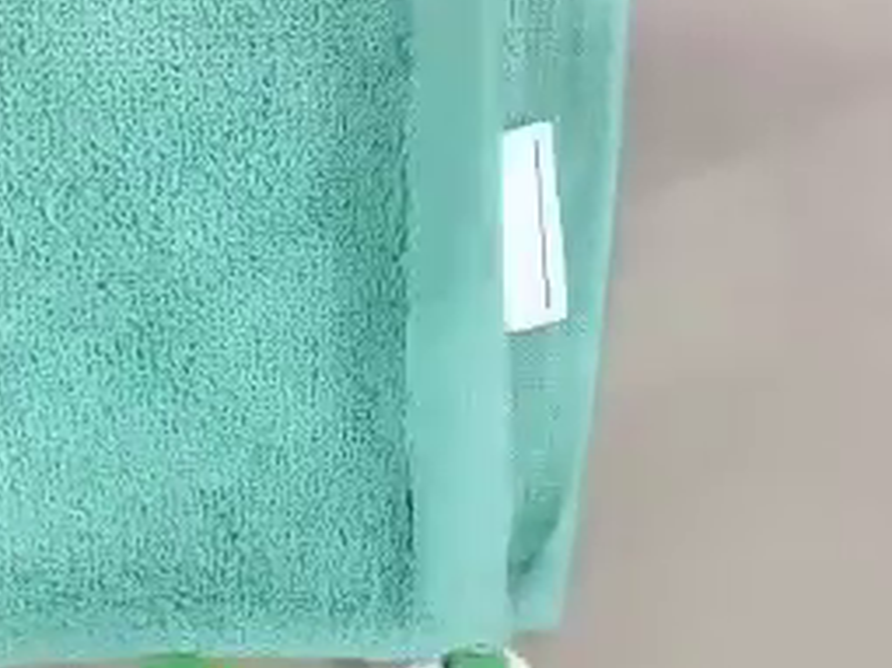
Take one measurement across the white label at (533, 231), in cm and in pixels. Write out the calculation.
Actual size ≈ 3.2 cm
Opposite edges: (533, 124), (533, 327)
Size in pixels = 327 − 124 = 203 px
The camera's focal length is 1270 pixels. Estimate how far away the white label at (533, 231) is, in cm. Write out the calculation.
Distance from the camera = focal length × actual size ÷ size in pixels = 1270 × 3.2 ÷ 203 = 20.0 cm
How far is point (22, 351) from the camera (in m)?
0.191
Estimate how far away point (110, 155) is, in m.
0.180
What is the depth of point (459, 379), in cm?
19.9
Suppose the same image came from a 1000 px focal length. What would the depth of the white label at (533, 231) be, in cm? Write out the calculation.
Distance from the camera = focal length × actual size ÷ size in pixels = 1000 × 3.2 ÷ 203 = 15.8 cm
